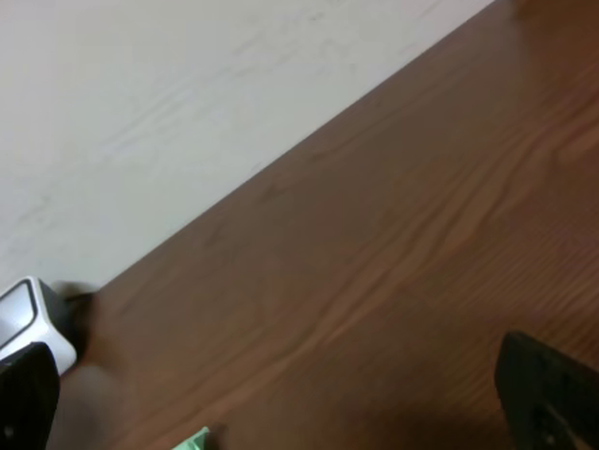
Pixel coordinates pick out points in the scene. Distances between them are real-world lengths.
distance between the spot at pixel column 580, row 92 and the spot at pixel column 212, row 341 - 0.387 m.
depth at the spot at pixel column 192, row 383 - 0.365 m.
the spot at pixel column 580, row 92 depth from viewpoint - 0.388 m.
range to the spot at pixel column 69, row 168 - 0.541 m.
